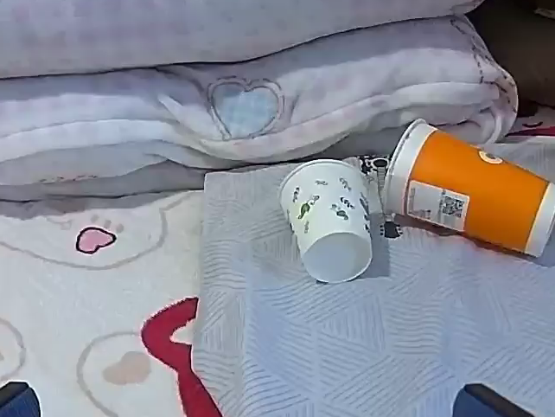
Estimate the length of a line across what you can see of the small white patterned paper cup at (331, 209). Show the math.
Real span ~ 9.9 cm
Endpoints: (314, 161), (356, 277)
Span in the image = sqrt((356 - 314)**2 + (277 - 161)**2) = 123 px
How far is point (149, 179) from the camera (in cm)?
63.1
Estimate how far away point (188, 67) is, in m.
0.62
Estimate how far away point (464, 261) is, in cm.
48.7
